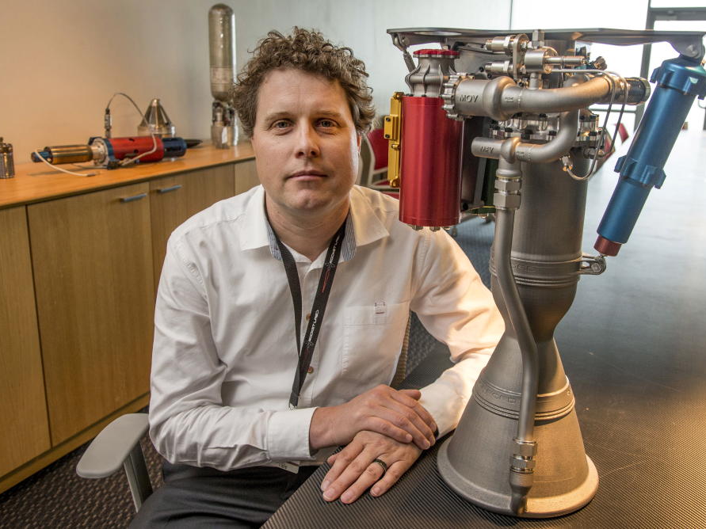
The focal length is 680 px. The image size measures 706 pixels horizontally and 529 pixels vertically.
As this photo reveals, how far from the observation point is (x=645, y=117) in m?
0.70

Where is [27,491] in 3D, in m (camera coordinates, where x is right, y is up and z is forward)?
(-1.09, -0.76, 2.27)

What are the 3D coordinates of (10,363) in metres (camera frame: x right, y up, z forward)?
(-1.07, -0.31, 2.12)

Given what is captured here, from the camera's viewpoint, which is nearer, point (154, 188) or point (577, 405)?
point (577, 405)

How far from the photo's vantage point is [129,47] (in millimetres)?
3114

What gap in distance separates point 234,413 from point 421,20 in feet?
19.6

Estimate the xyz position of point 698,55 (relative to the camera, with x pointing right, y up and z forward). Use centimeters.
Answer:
(37, 22, 72)

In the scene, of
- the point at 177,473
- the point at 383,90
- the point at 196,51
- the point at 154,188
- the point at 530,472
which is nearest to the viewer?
the point at 530,472

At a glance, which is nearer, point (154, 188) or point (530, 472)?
point (530, 472)

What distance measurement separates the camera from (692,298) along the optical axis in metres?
1.57

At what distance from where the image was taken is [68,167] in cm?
264

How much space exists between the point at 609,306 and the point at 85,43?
7.95 ft

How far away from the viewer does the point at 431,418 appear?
3.30 ft

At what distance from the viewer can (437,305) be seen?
1410 millimetres

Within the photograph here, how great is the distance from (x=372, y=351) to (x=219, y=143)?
7.56ft

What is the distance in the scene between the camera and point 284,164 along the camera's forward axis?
128 centimetres

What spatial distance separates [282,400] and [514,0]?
963cm

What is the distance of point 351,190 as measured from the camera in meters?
1.48

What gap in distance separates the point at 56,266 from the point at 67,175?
0.42m

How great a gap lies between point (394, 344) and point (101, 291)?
1.43 meters

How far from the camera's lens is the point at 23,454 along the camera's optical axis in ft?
7.30

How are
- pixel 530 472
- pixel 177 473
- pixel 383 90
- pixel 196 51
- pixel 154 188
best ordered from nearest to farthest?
pixel 530 472, pixel 177 473, pixel 154 188, pixel 196 51, pixel 383 90

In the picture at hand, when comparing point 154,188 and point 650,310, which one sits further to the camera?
point 154,188
